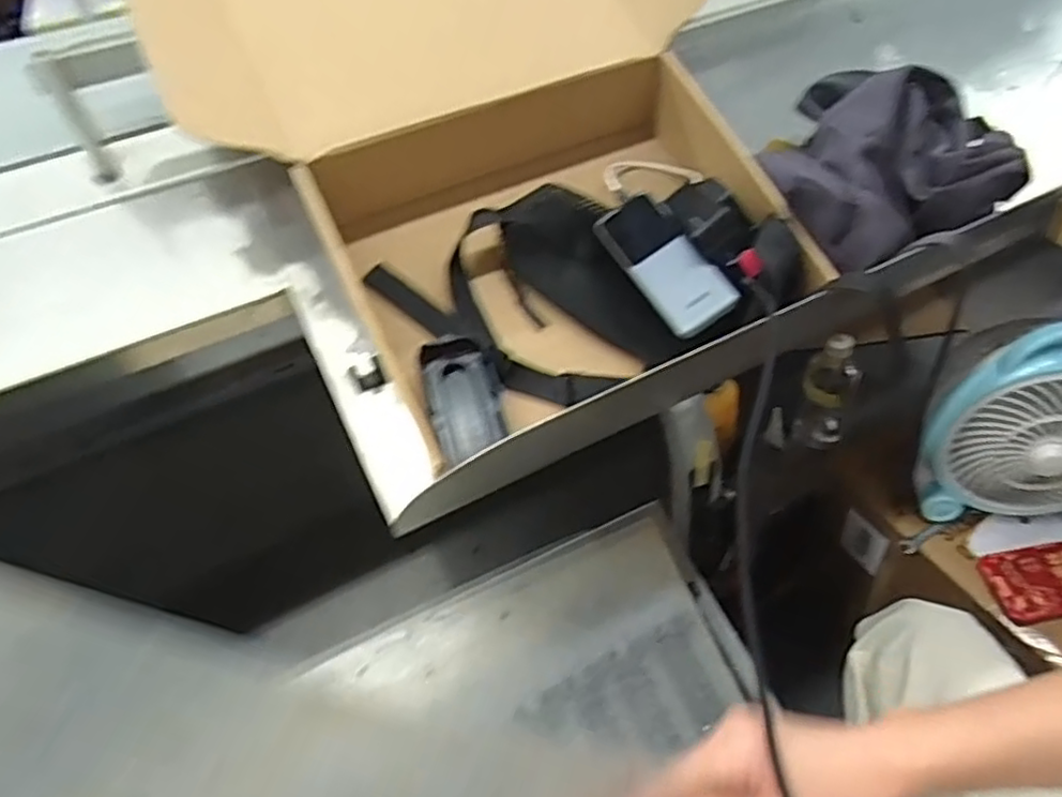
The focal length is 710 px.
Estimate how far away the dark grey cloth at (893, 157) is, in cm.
58.2
